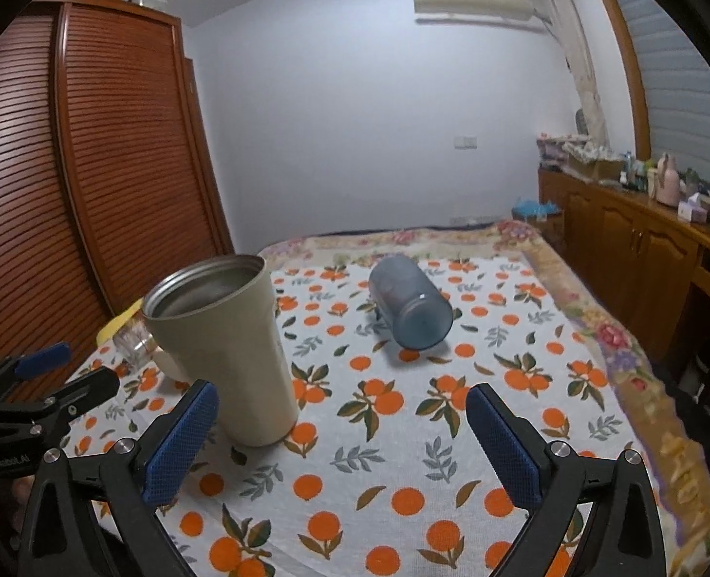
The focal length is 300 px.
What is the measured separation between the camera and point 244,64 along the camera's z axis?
5.706 feet

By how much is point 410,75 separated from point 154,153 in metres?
1.742

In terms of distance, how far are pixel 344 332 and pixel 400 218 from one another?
2.018 meters

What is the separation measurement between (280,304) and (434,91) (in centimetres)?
206.9

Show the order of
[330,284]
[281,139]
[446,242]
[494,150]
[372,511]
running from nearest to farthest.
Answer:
[372,511], [330,284], [446,242], [494,150], [281,139]

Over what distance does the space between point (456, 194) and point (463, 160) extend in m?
0.263

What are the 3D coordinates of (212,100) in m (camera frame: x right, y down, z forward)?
(-1.143, -1.555, 1.889)

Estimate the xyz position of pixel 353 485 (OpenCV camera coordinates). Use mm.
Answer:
(0, 133, 172)

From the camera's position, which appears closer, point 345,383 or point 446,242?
point 345,383

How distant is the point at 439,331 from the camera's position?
11.09 inches

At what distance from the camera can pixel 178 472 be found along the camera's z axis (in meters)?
0.065

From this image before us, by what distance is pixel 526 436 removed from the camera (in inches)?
2.73

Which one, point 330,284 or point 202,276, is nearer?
point 202,276

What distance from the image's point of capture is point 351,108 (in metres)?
1.881

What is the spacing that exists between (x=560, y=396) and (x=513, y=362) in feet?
0.200

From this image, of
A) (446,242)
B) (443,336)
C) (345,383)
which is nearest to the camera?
(345,383)

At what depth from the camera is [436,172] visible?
2.035 meters

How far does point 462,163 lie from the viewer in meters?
1.974

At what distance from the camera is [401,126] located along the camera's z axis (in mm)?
1910

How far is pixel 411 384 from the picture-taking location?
25.2 centimetres

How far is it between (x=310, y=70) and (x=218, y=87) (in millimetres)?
780

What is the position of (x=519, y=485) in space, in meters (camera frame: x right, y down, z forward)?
(0.046, 0.054, 0.060)

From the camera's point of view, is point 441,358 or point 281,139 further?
point 281,139
